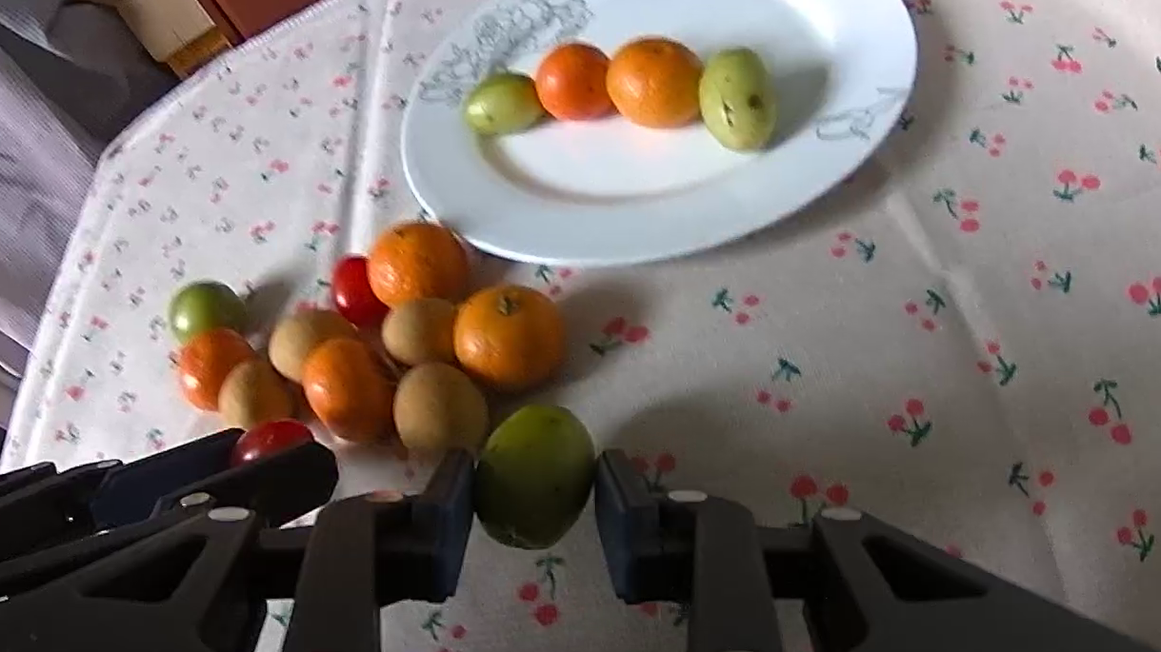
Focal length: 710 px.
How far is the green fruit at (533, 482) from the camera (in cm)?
14.4
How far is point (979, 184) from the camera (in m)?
0.188
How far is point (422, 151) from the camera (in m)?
0.276
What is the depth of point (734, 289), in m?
0.202
